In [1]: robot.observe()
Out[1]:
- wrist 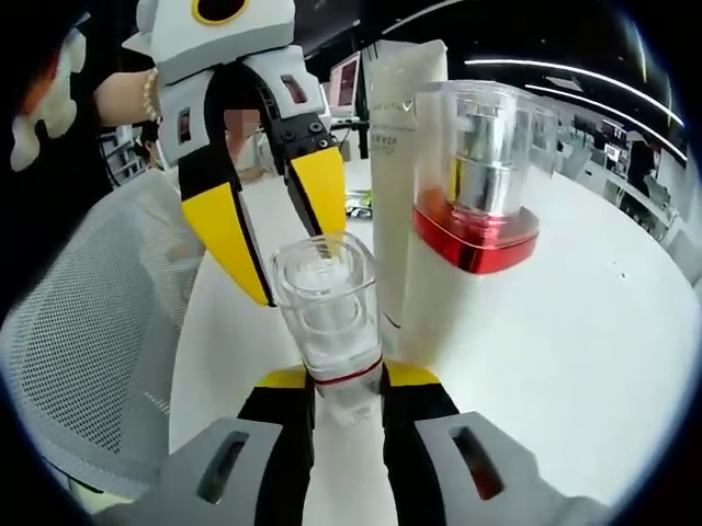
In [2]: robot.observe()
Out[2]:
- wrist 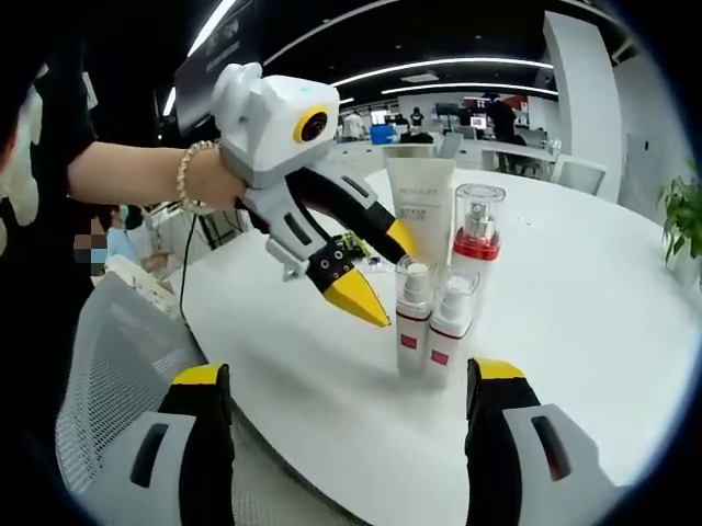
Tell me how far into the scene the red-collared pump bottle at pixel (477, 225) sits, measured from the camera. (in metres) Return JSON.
{"value_m": 0.152}

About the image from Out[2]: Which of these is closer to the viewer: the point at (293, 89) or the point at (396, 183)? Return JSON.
{"value": "point at (293, 89)"}

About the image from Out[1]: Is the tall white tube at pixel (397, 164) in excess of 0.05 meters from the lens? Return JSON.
{"value": true}

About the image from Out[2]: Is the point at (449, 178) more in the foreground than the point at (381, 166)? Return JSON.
{"value": true}

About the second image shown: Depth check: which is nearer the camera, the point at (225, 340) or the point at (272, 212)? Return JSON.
{"value": "point at (272, 212)"}

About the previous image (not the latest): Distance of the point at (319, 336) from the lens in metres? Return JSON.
{"value_m": 0.068}

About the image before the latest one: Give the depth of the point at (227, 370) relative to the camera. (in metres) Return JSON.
{"value_m": 0.161}

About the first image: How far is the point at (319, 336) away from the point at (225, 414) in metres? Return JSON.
{"value_m": 0.139}

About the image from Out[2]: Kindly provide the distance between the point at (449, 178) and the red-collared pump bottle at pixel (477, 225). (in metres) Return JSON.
{"value_m": 0.042}

